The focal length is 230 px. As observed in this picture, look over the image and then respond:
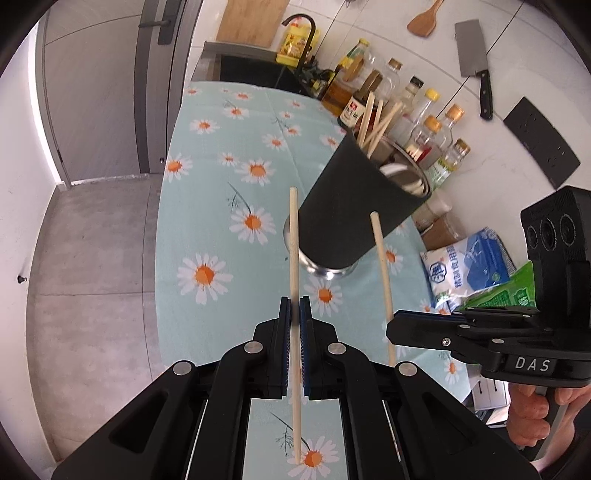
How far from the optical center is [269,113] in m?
0.470

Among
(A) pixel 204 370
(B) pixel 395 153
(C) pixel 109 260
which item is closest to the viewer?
(A) pixel 204 370

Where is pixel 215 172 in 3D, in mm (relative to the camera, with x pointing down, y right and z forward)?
(-113, -124, 318)

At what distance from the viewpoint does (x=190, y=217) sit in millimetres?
266

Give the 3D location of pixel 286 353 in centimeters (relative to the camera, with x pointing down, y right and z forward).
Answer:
(4.1, -0.4, 8.1)

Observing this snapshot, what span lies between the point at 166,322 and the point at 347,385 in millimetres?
202

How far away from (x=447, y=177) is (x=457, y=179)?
0.091ft

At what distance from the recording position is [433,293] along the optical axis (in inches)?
14.09

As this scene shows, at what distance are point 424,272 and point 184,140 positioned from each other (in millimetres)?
499

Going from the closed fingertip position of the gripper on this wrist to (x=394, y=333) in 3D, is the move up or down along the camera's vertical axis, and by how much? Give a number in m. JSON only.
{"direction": "down", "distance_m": 0.019}

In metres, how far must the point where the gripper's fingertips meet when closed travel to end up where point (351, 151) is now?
0.138

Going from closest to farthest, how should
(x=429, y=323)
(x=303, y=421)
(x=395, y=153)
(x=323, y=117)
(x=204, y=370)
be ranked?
(x=204, y=370) < (x=429, y=323) < (x=303, y=421) < (x=395, y=153) < (x=323, y=117)

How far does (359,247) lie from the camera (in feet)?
0.823

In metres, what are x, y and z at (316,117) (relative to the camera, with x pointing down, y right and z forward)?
(-0.349, 0.054, 0.547)

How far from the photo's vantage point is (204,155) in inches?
12.93

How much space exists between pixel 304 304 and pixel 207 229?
197 millimetres

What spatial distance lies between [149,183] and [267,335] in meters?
1.538

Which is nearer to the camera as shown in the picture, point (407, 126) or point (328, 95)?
point (407, 126)

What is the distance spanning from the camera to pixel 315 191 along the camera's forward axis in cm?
24.5

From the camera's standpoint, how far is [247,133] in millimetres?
398

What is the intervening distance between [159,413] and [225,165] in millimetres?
343

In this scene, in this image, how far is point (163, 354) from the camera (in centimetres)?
17.9

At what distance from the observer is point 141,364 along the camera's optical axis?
766mm

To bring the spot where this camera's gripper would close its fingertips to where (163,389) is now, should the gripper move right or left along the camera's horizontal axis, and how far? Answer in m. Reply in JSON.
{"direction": "left", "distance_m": 0.043}

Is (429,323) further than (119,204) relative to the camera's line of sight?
No

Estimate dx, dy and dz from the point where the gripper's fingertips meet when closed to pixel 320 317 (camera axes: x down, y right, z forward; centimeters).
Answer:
(5.0, 2.8, 13.4)

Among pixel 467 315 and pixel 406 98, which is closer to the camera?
pixel 467 315
